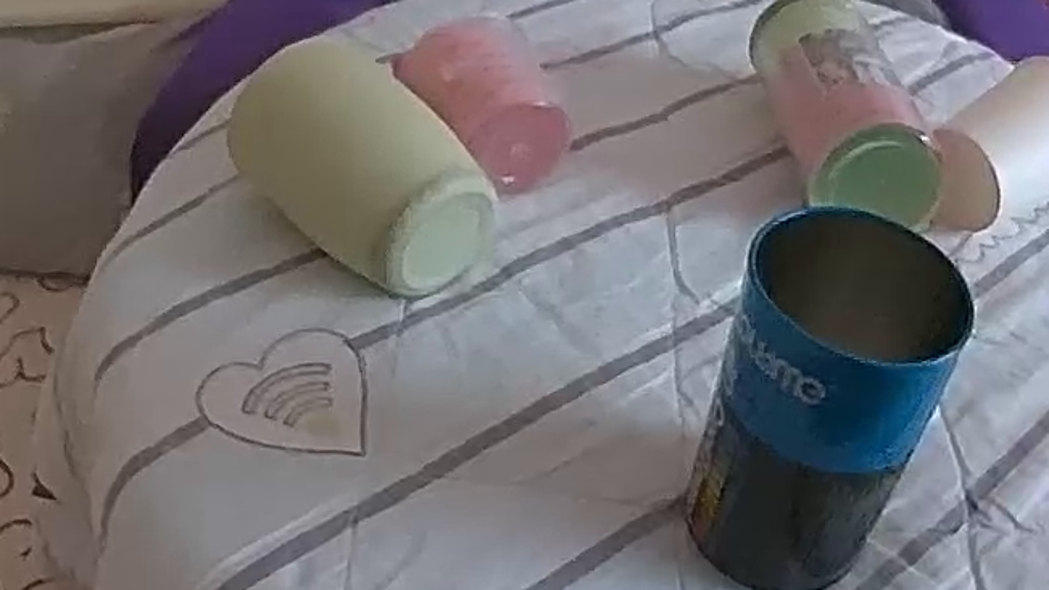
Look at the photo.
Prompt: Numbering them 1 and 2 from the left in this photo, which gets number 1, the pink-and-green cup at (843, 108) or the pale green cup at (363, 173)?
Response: the pale green cup

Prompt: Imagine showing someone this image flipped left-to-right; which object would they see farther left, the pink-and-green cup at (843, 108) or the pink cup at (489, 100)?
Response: the pink-and-green cup

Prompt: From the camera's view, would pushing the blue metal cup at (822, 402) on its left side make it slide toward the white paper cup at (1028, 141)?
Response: yes

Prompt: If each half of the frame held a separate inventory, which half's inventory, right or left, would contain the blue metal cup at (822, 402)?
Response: right

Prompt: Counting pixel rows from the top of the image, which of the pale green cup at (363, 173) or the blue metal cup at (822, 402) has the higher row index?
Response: the blue metal cup

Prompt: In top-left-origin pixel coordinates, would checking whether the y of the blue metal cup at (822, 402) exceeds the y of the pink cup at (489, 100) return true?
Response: yes

